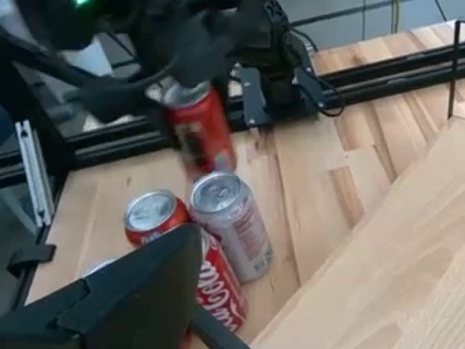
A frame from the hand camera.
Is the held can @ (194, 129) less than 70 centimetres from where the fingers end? yes
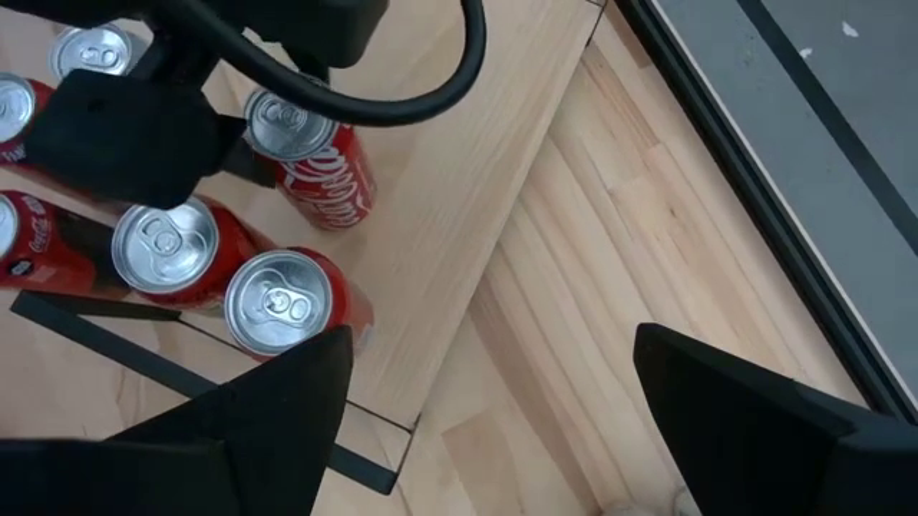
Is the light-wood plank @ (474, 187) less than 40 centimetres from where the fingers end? yes
